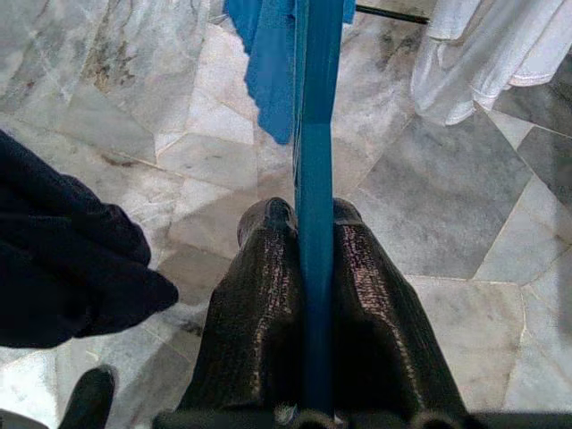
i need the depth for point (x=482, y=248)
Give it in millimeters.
770
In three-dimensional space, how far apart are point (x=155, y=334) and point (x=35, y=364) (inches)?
8.5
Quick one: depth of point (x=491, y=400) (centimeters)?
65.7
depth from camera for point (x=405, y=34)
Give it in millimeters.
1031
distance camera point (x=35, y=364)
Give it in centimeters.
65.8
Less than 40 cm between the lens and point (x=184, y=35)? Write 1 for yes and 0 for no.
0
